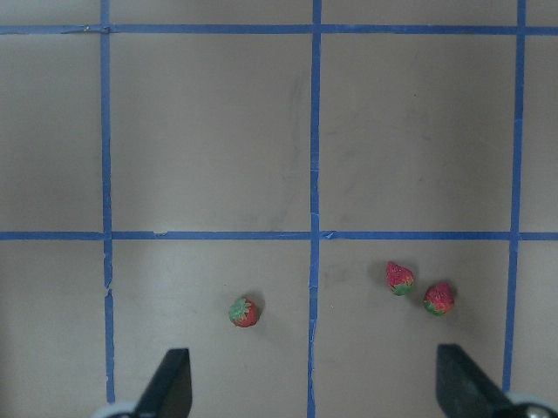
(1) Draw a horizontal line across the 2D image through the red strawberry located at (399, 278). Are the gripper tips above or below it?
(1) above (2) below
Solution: (2)
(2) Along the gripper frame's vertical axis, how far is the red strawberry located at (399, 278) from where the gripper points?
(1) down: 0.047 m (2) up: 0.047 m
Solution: (1)
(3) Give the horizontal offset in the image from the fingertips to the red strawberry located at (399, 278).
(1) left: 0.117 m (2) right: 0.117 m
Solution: (2)
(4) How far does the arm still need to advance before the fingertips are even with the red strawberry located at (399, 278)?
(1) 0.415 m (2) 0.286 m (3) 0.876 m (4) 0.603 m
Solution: (2)
